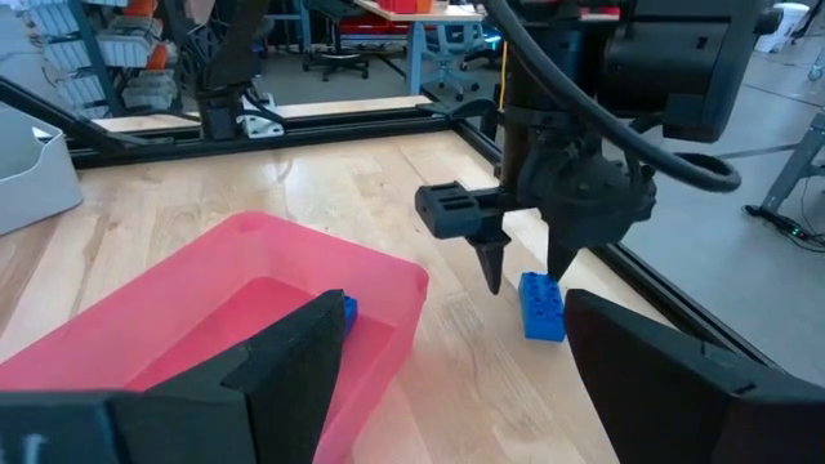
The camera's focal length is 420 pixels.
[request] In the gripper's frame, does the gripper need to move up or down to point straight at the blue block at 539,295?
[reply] Down
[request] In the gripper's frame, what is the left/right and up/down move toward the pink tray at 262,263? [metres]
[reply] Left by 0.151 m and down by 0.104 m
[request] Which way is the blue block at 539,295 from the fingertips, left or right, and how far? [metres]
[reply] Right by 0.098 m
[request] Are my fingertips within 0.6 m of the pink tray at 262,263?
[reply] Yes
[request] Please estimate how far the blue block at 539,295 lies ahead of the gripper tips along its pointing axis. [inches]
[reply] 8.9 in
